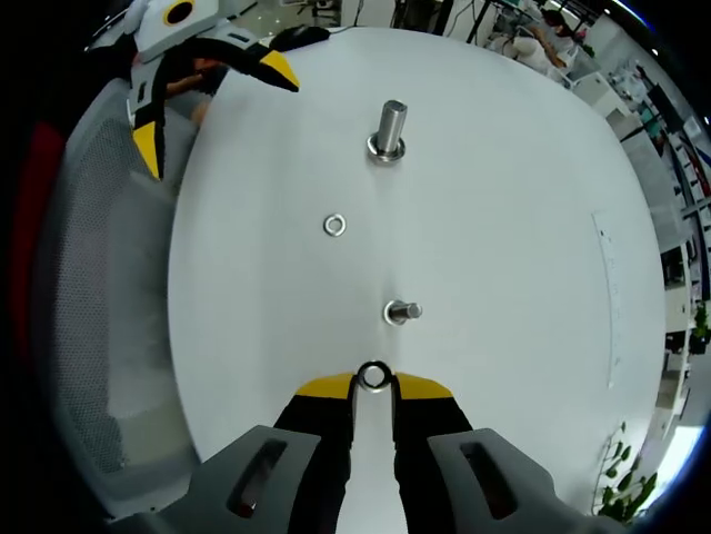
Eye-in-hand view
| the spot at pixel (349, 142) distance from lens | 215 millimetres |
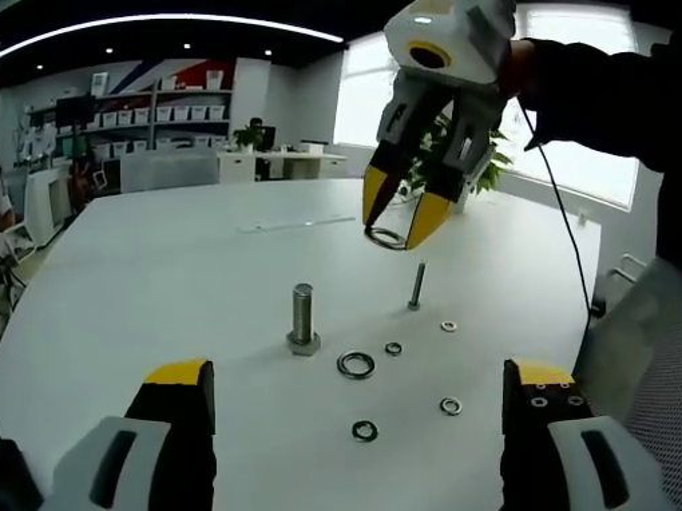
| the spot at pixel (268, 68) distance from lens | 4914 millimetres |
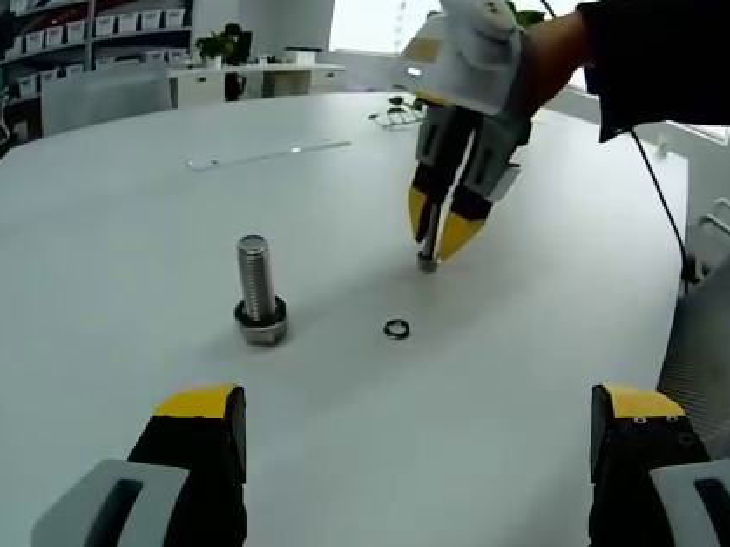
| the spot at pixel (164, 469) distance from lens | 70 millimetres |
